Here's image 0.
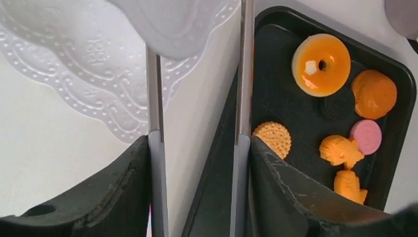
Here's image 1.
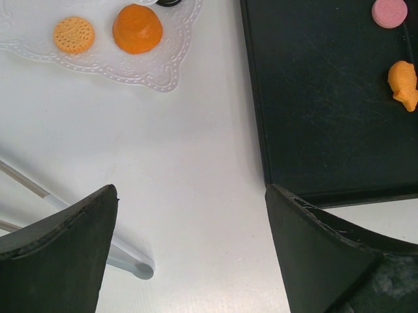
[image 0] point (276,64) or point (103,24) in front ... Point (103,24).
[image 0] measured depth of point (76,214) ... 7.0 cm.
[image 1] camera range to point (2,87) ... 32.8 cm.
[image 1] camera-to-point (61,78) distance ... 33.7 cm.
